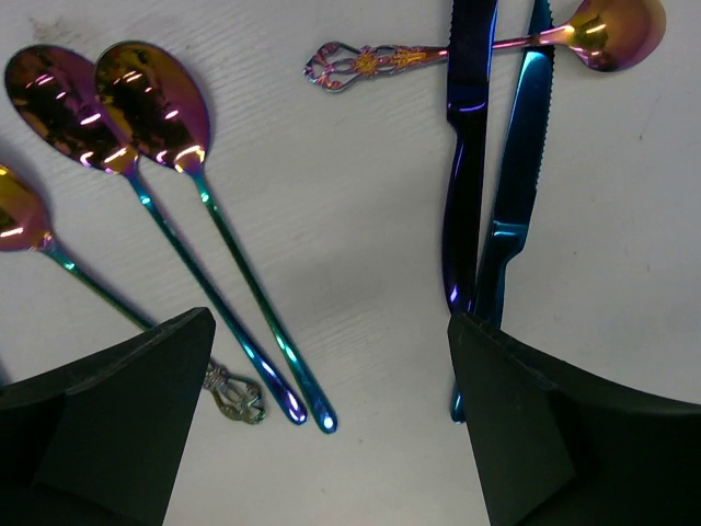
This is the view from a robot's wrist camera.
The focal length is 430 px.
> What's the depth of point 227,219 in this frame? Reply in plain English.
20.4 cm or so.
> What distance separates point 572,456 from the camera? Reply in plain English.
6.9 cm, roughly.
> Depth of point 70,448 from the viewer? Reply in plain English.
7.4 cm or so.
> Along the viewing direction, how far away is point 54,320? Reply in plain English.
About 21.2 cm.
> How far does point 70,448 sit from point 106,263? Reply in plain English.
I'd say 15.3 cm.
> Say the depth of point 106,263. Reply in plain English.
I'd estimate 20.6 cm.
